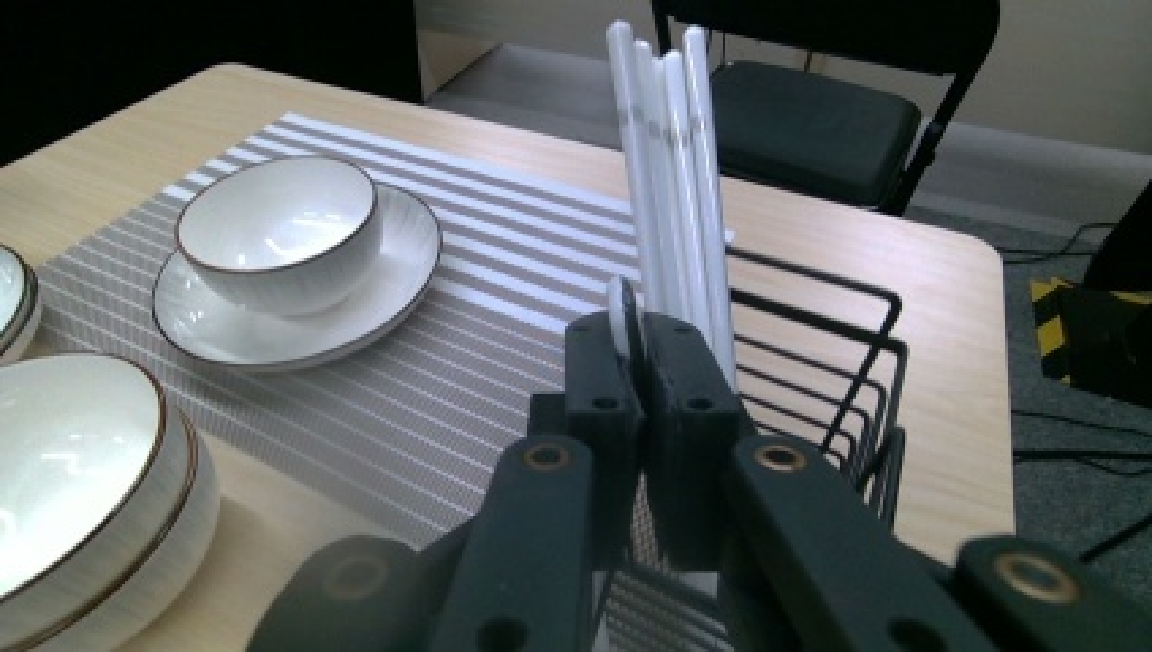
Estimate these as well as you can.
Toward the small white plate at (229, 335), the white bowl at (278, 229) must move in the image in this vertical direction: down.
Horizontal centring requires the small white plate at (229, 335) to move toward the right.
